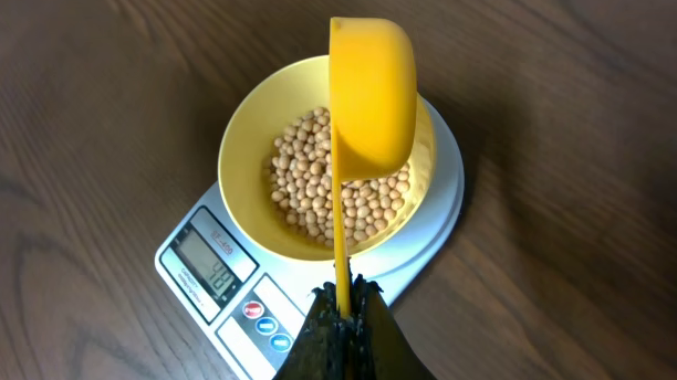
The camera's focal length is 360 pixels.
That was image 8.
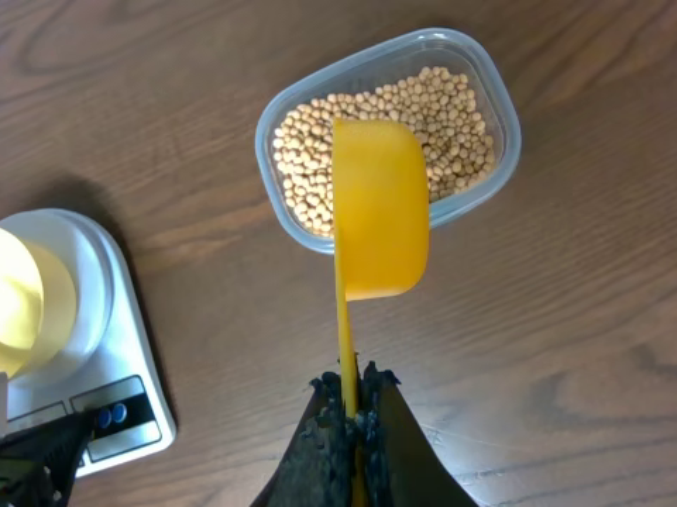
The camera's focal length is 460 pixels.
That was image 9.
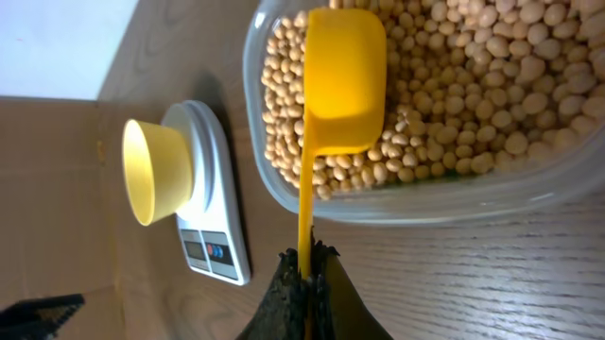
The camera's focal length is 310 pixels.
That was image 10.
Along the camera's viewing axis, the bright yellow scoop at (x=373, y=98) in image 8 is 11.4 cm out.
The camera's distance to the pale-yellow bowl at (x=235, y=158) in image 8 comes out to 21.0 cm.
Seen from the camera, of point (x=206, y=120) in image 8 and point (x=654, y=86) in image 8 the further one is point (x=206, y=120) in image 8.
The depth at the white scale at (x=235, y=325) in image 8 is 23.9 cm.
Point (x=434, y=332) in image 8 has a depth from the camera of 22.9 cm.
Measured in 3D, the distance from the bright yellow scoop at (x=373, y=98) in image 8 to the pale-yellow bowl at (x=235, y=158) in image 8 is 12.0 cm.
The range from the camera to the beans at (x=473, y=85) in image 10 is 11.5 cm.
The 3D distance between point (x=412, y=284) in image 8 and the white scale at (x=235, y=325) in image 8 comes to 12.1 cm.
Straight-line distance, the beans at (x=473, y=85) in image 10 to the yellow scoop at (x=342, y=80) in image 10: 5.0 cm.
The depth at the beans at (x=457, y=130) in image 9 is 30.4 cm.
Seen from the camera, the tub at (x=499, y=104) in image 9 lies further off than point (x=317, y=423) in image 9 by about 19.3 cm.
